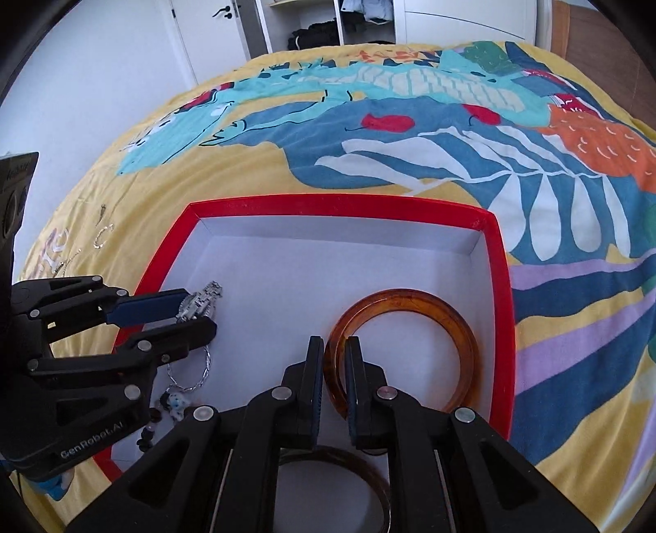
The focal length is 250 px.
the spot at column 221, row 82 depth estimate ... 60.9 centimeters
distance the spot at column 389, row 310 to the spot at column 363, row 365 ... 4.2 centimeters
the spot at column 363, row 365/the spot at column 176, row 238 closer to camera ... the spot at column 363, row 365
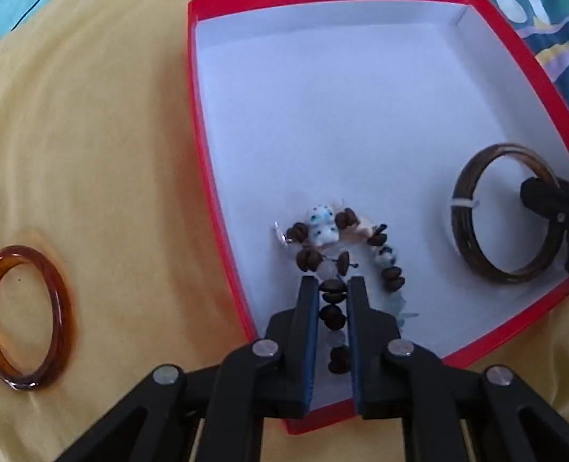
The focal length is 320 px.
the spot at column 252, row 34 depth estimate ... 17.0 centimeters
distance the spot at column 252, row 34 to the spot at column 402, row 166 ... 11.9 centimeters
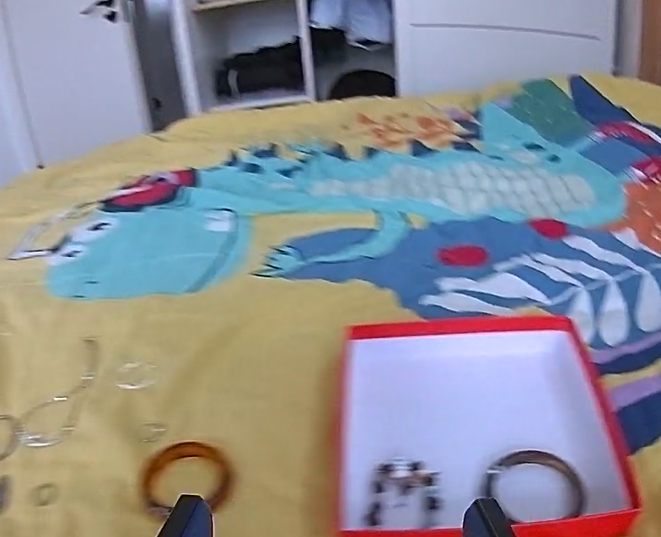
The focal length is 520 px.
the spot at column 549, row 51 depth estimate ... 151.0 centimeters
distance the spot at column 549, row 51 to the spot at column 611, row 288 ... 129.9 centimeters
